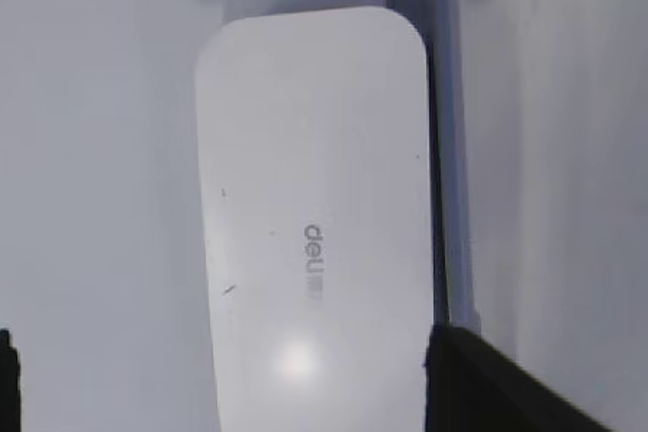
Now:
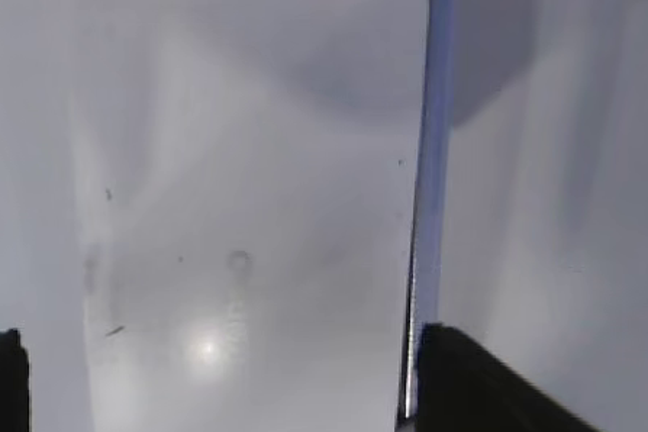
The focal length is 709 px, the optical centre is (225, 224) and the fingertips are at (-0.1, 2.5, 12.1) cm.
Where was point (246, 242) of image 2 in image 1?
[315, 217]
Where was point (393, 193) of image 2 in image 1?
[413, 178]
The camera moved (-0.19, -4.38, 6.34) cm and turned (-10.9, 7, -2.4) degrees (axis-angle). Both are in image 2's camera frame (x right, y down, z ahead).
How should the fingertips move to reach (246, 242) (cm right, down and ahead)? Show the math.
Match in image 1: (315, 217)
Lens distortion: small
Without the rotation = (315, 217) rotated by (10.9, -7, 2.4) degrees = (232, 83)
Disparity in y = 83 - 242 = -159 px
Pixels from centre = 83 - 224 = -141 px
Depth = (focal length * move down - pixels from centre * move ahead) / disparity = (709 * (-4.38) - (-141) * 6.34) / (-159) = (-3105.42 - (-893.94)) / (-159) = -2211.48 / (-159) = 13.9 cm
Right of the camera = (x - centre x) * depth / focal length = (246 - 225) * 13.9 / 709 = 0.4 cm
Down from the camera = (y - centre y) * depth / focal length = (242 - 224) * 13.9 / 709 = 0.4 cm
From the fingertips = (right, down, depth) - fingertips = (0.4, 0.4, 13.9) - (-0.1, 2.5, 12.1) = (0.5, -2.1, 1.8) cm
Between the fingers? no
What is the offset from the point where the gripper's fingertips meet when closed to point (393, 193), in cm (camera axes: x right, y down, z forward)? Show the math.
Match in image 1: (413, 178)
Lens distortion: small
Without the rotation = (413, 178) rotated by (10.9, -7, 2.4) degrees = (331, 48)
Disparity in y = 48 - 193 = -145 px
Pixels from centre = 48 - 224 = -176 px
Depth = (focal length * move down - pixels from centre * move ahead) / disparity = (709 * (-4.38) - (-176) * 6.34) / (-145) = (-3105.42 - (-1115.84)) / (-145) = -1989.58 / (-145) = 13.7 cm
Right of the camera = (x - centre x) * depth / focal length = (393 - 225) * 13.7 / 709 = 3.2 cm
Down from the camera = (y - centre y) * depth / focal length = (193 - 224) * 13.7 / 709 = -0.6 cm
From the fingertips = (right, down, depth) - fingertips = (3.2, -0.6, 13.7) - (-0.1, 2.5, 12.1) = (3.3, -3.1, 1.6) cm
Between the fingers? no
